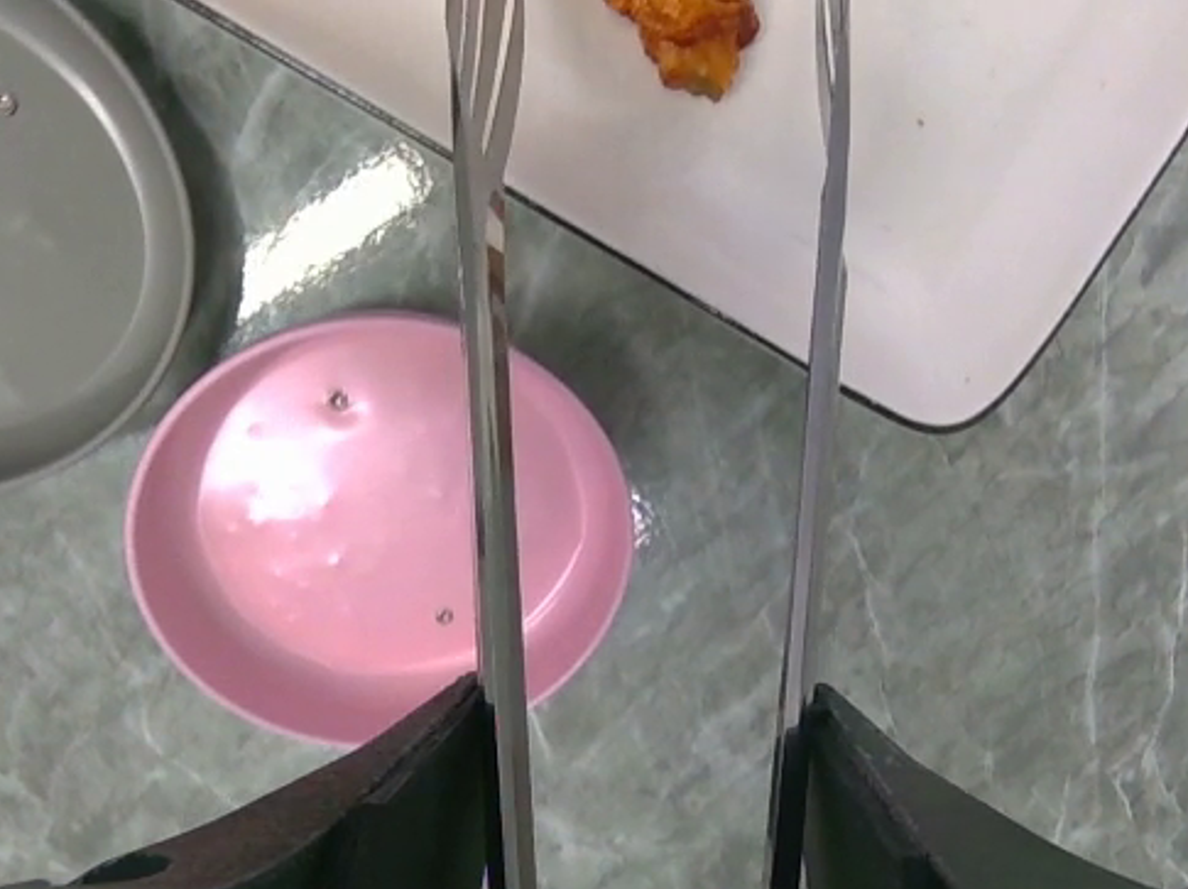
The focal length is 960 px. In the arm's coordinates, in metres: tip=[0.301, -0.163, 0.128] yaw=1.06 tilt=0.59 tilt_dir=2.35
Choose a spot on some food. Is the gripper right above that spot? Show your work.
Food: pixel (699, 33)
Going straight down, the gripper lands at: (595, 530)
Gap right in the picture: about 0.022 m
Gap up in the picture: about 0.111 m
Picture right, in the arm's axes = (cos(yaw), sin(yaw)) = (cos(1.06), sin(1.06)) = (0.489, 0.872)
Picture up, in the arm's axes = (-sin(yaw), cos(yaw)) = (-0.872, 0.489)
Move = gap right * picture right + gap up * picture up = 0.022 * (0.489, 0.872) + 0.111 * (-0.872, 0.489) = (-0.086, 0.073) m
Target = tip + move = (0.301, -0.163) + (-0.086, 0.073) = (0.215, -0.090) m
Length of the move = sqrt((-0.086)^2 + 0.073^2) = 0.113 m
Lined up (within 0.02 m)? 0.113 >= 0.02, so no
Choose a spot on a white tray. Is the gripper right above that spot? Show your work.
White tray: pixel (1020, 113)
Going straight down, the gripper lands at: (595, 530)
Gap right in the picture: about 0.105 m
Gap up in the picture: about 0.101 m
Picture right, in the arm's axes = (cos(yaw), sin(yaw)) = (cos(1.06), sin(1.06)) = (0.489, 0.872)
Picture up, in the arm's axes = (-sin(yaw), cos(yaw)) = (-0.872, 0.489)
Move = gap right * picture right + gap up * picture up = 0.105 * (0.489, 0.872) + 0.101 * (-0.872, 0.489) = (-0.037, 0.141) m
Target = tip + move = (0.301, -0.163) + (-0.037, 0.141) = (0.264, -0.022) m
Length of the move = sqrt((-0.037)^2 + 0.141^2) = 0.146 m
Lined up (within 0.02 m)? 0.146 >= 0.02, so no
